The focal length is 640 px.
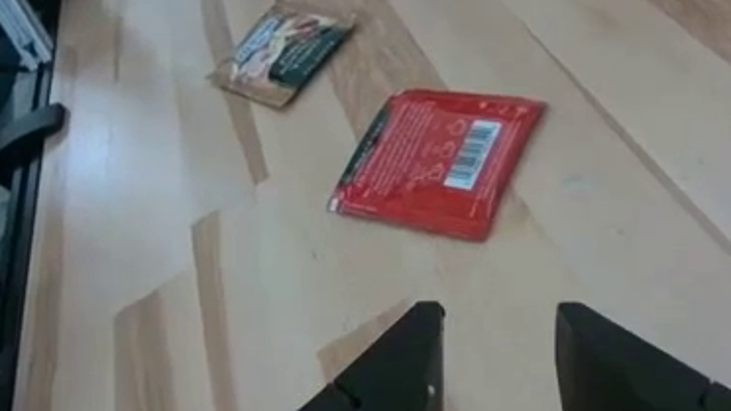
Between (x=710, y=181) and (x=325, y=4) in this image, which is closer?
(x=710, y=181)

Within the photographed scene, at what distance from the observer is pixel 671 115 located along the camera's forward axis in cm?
21.1

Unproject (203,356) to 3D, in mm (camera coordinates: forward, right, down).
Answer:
(252, -61, 58)

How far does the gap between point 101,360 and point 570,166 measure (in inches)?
8.18

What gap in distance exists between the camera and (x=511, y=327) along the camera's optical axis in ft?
0.64

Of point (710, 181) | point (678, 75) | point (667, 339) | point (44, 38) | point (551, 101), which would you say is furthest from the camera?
point (44, 38)

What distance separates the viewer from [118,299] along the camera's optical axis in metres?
0.30

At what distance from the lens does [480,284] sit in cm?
21.0

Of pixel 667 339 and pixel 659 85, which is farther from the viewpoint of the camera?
pixel 659 85

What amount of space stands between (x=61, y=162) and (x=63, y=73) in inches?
4.38

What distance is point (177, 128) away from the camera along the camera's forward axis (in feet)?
1.19

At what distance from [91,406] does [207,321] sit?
58mm

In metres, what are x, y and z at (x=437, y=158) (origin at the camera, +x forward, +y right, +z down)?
(0.245, 0.028, -0.018)

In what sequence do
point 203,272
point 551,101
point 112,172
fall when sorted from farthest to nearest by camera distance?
point 112,172, point 203,272, point 551,101

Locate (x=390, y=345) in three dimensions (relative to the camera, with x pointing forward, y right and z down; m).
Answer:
(0.087, 0.004, 0.019)

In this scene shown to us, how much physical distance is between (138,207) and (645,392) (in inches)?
11.94

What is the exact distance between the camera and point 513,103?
9.64 inches

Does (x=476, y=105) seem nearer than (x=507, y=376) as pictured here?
No

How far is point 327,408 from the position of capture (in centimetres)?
6.9

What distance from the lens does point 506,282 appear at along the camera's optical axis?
20.6cm

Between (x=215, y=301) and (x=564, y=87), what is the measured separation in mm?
164

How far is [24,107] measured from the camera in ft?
1.56

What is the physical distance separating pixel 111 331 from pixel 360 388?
0.24 meters
